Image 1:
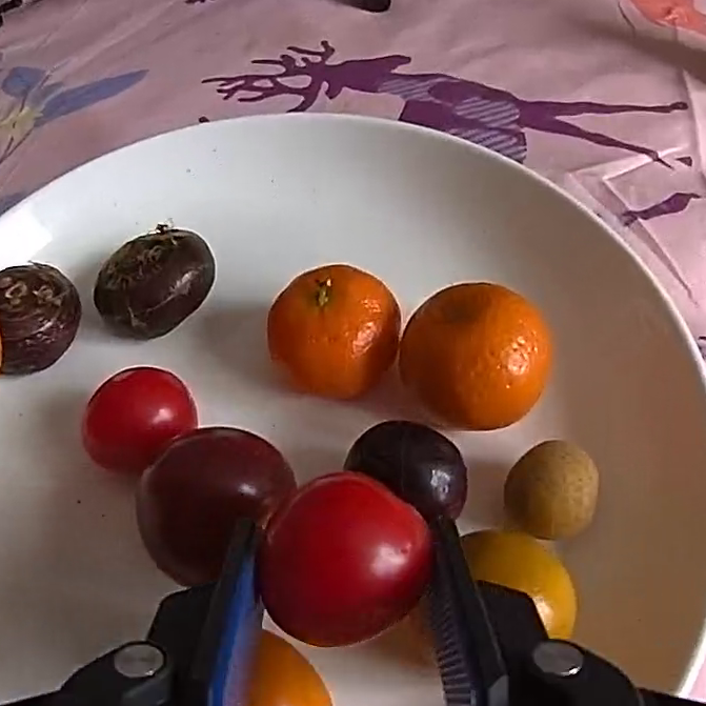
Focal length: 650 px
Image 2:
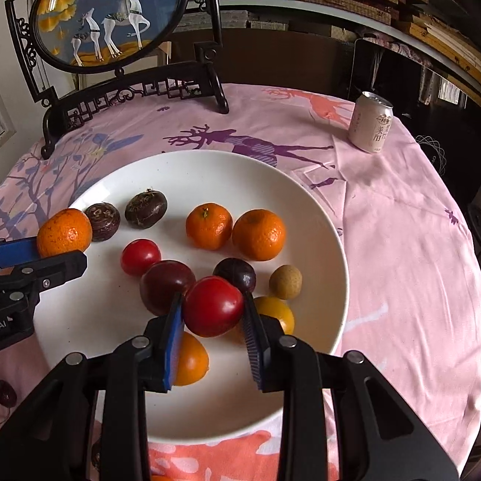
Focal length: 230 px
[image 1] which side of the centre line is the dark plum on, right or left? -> Left.
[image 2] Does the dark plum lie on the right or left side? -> Left.
